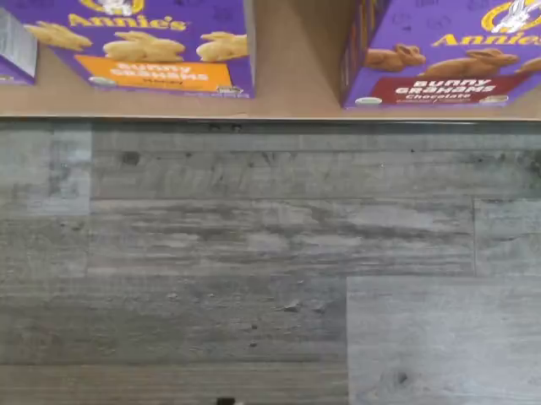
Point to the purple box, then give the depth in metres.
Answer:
[439,51], 0.308 metres

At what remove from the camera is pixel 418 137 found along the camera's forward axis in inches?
19.74

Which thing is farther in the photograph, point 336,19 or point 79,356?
point 79,356

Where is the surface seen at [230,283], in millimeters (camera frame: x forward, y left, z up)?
(488, 45, -69)

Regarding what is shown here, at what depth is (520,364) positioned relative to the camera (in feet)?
1.584

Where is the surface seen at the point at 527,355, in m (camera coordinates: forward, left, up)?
(0.483, -0.235, -0.136)

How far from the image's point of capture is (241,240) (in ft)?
1.613

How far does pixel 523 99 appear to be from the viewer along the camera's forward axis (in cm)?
43.2

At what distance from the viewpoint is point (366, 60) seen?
0.323 meters

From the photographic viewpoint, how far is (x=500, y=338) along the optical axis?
48.5 cm

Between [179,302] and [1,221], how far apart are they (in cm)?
18.8

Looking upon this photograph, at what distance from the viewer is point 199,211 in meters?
0.494

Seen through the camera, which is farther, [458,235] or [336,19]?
[458,235]

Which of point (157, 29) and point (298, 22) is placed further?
point (298, 22)

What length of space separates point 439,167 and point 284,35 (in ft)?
0.643

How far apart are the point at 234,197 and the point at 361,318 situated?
169 mm

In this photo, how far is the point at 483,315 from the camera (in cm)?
48.6

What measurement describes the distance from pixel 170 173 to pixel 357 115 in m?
0.190
